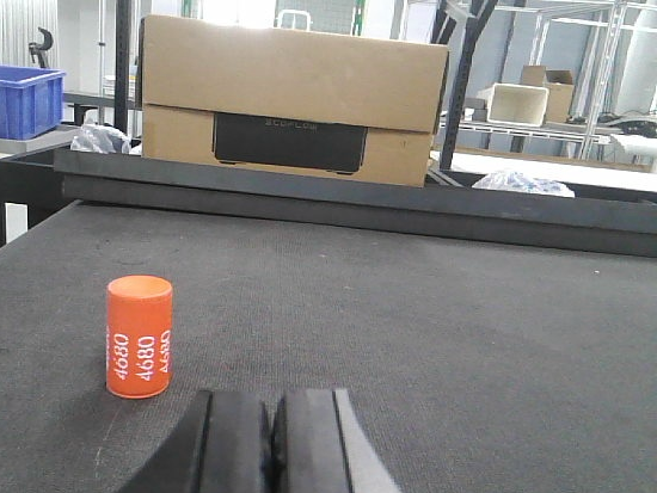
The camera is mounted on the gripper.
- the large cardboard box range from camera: 0.9 metres
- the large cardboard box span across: 0.2 metres
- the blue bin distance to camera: 1.5 metres
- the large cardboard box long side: 0.5 metres
